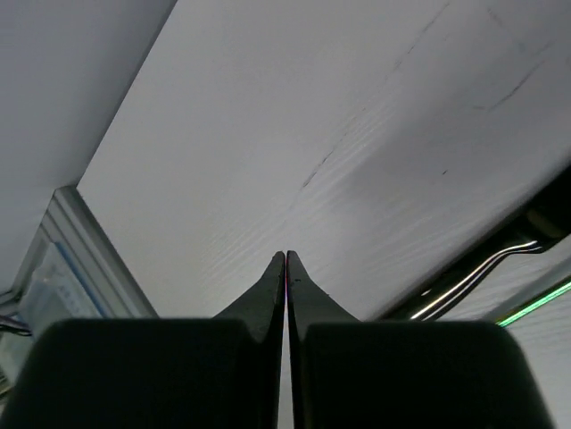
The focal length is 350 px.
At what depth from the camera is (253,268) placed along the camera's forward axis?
0.23m

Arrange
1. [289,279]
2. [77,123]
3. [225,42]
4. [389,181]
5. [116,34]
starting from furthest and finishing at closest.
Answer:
[77,123] > [116,34] > [225,42] > [389,181] > [289,279]

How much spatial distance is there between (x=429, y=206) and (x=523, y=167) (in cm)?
3.9

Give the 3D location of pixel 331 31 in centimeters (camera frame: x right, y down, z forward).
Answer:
(1.9, -8.4, 15.6)

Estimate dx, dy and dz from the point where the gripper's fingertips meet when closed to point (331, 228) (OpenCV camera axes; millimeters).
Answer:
(25, -12, 40)

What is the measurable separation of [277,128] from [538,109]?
0.12 metres

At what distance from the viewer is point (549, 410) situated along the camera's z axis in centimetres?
15.8

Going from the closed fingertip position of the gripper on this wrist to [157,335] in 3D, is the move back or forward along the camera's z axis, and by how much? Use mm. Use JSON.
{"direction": "back", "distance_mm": 116}

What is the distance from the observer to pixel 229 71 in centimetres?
19.1

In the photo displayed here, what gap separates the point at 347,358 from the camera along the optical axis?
0.105 feet

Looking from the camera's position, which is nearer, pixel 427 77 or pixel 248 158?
pixel 427 77

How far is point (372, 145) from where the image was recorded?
16.3 centimetres

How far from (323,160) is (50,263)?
0.36 m

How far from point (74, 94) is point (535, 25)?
269 millimetres

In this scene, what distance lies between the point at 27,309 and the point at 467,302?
0.55 m

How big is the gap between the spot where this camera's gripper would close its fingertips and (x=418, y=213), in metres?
0.07

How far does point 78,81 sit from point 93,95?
0.68 inches

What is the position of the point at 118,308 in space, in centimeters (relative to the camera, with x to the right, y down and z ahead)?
(-16.9, 9.0, 34.3)

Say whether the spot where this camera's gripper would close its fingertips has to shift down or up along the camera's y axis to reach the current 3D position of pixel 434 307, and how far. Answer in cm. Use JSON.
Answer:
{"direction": "down", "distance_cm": 2.6}

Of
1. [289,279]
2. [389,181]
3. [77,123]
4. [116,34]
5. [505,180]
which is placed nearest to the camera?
[289,279]

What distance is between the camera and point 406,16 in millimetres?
139

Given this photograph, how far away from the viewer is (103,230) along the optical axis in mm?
314

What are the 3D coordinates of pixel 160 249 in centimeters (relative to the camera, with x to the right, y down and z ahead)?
(-10.3, 2.6, 27.8)

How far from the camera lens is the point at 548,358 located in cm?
15.2

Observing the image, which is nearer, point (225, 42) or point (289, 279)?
point (289, 279)

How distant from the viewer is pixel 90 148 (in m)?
0.29

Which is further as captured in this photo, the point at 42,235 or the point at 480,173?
the point at 42,235
